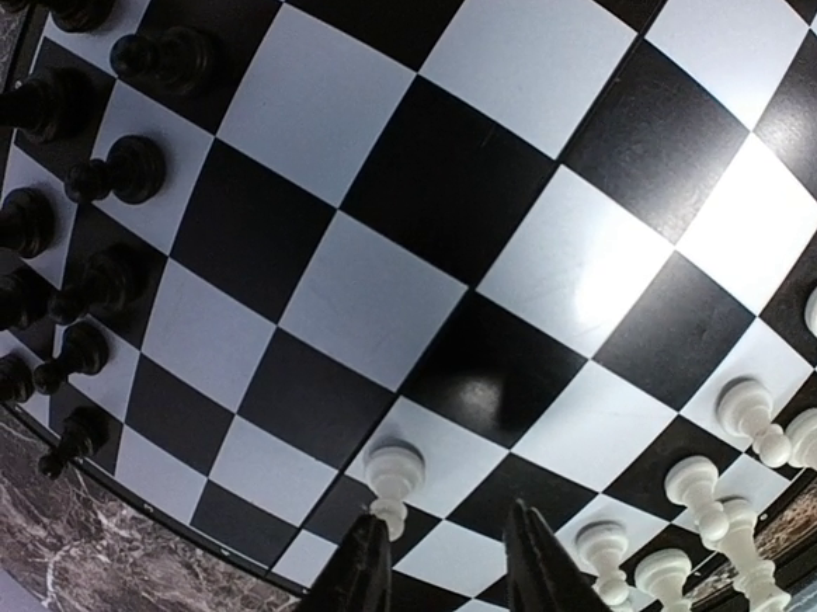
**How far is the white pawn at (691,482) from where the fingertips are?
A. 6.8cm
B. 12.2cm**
A.

